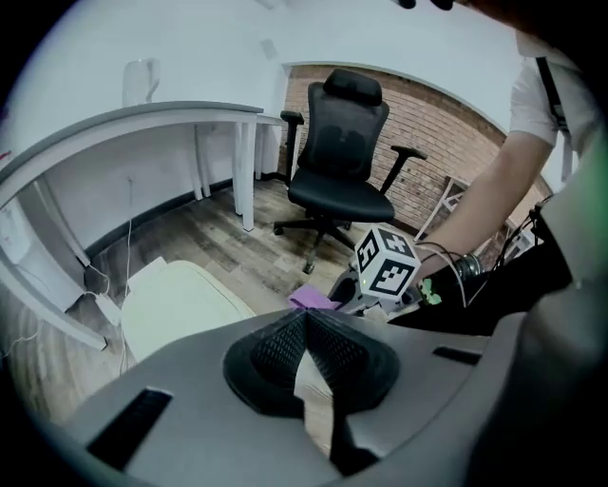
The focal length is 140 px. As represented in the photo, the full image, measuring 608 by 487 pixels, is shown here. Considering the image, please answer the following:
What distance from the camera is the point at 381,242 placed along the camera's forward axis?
0.17 m

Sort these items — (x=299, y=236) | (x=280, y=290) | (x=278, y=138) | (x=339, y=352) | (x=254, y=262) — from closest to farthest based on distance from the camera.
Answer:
(x=339, y=352), (x=280, y=290), (x=254, y=262), (x=299, y=236), (x=278, y=138)

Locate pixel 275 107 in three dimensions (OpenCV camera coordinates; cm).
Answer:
(-31.8, -147.2, 126.6)

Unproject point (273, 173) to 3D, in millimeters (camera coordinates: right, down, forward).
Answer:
(-420, -868, 1818)

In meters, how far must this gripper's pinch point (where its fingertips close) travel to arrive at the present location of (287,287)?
0.64

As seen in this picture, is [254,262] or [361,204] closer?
[361,204]

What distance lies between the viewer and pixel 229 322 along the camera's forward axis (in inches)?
7.81

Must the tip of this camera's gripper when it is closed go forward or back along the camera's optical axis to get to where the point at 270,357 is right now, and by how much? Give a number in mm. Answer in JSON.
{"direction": "back", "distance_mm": 43}

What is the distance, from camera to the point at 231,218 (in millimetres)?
1057

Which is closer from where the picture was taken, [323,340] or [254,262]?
[323,340]

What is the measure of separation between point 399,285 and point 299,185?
1.716 ft

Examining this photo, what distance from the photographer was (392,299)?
17.6 cm

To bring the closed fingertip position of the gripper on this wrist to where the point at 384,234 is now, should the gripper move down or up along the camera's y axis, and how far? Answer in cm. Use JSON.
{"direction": "up", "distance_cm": 5.8}

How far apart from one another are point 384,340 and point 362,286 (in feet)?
0.44

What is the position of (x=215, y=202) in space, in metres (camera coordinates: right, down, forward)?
(-0.831, -0.334, 1.195)

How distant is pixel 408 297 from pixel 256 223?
3.449ft

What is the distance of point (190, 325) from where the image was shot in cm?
17.4

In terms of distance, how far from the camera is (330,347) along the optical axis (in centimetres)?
8.0

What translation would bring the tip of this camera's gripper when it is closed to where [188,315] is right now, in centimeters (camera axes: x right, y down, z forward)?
(-20.2, 7.6, 7.5)

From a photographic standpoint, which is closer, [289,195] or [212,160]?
[289,195]

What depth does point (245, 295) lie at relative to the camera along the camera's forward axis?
0.63 meters

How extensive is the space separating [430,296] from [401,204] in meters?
1.02

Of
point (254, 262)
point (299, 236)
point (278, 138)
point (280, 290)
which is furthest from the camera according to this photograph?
point (278, 138)

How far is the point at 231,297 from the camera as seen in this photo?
0.23 meters

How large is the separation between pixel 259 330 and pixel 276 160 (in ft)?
6.60

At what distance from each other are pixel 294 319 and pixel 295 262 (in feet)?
2.50

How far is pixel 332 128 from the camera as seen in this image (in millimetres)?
738
